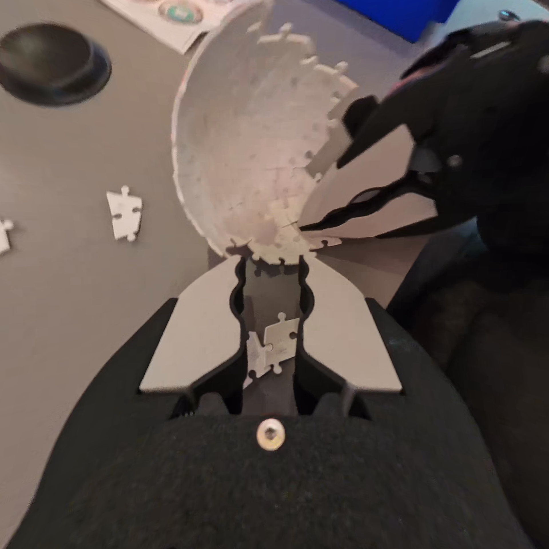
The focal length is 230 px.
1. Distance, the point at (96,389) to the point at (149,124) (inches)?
approximately 9.0 in
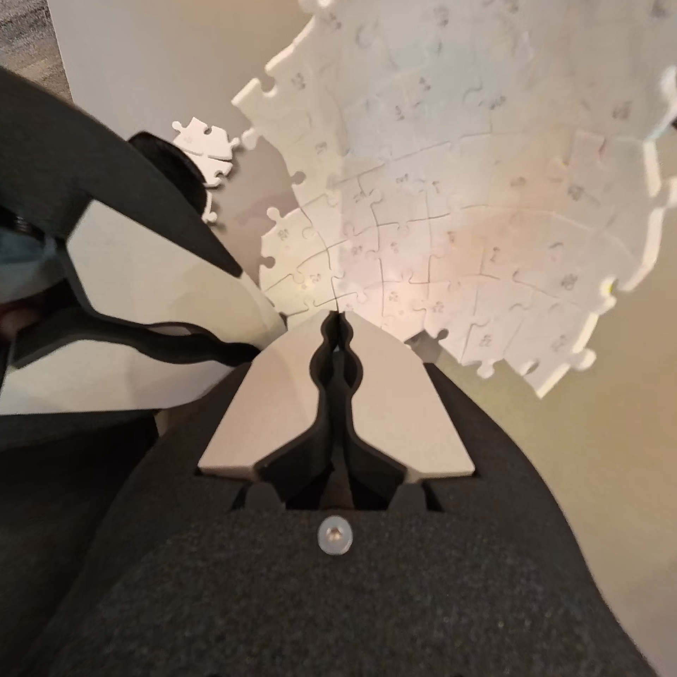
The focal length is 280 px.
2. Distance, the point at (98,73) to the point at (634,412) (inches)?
approximately 14.8 in
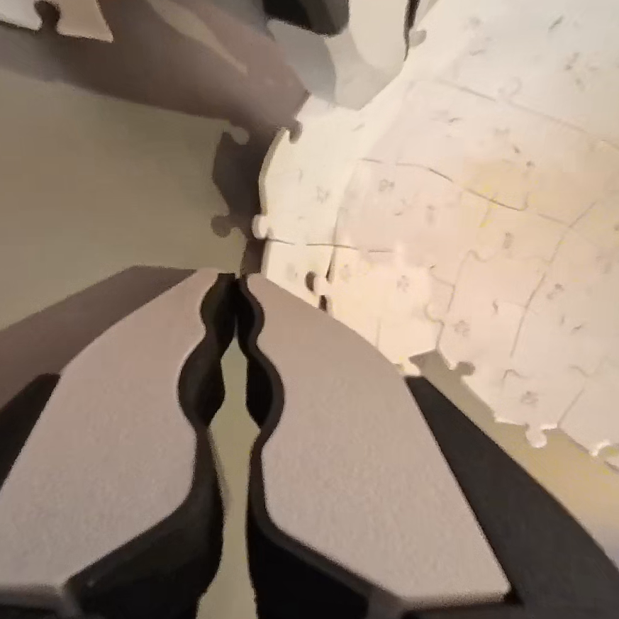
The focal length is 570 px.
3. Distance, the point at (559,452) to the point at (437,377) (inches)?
approximately 3.7 in
